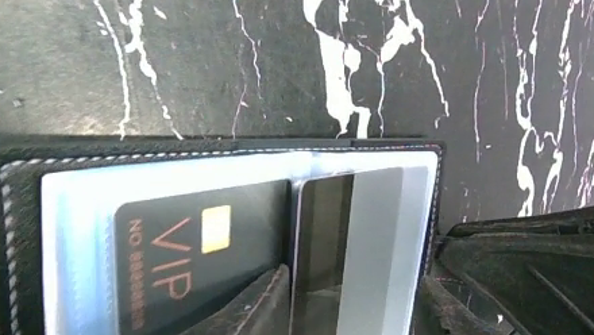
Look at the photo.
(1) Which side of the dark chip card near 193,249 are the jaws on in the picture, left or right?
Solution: Right.
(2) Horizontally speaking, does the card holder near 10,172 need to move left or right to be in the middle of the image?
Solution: Right.
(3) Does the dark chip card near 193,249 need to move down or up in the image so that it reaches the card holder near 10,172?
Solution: Up.
